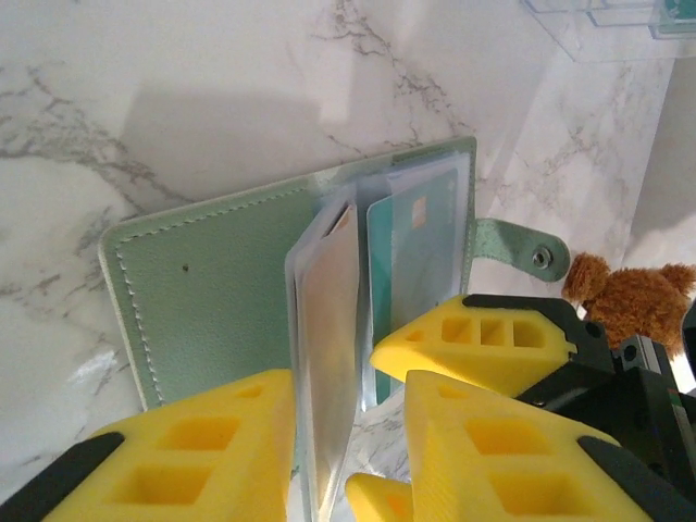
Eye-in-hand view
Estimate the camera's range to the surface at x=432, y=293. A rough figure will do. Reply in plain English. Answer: From the viewpoint of this photo, the surface at x=432, y=293 is 19 centimetres away.
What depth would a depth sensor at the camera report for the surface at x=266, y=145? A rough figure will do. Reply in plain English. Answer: The distance between the camera and the surface at x=266, y=145 comes out to 12 centimetres.
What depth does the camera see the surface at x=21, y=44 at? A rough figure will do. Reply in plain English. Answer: The estimated depth of the surface at x=21, y=44 from the camera is 7 centimetres.
